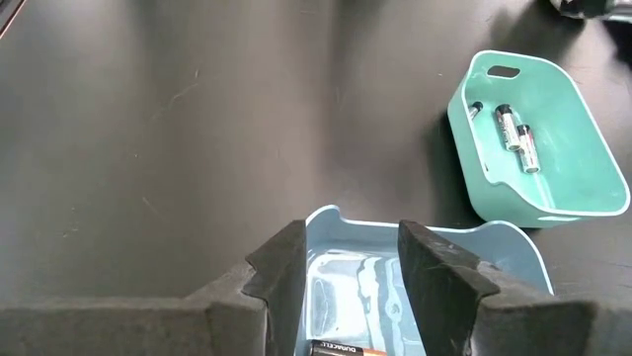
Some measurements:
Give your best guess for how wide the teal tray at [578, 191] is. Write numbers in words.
Twelve centimetres
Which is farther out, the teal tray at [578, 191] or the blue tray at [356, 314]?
The teal tray
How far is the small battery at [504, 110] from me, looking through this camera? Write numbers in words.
Thirty-two centimetres
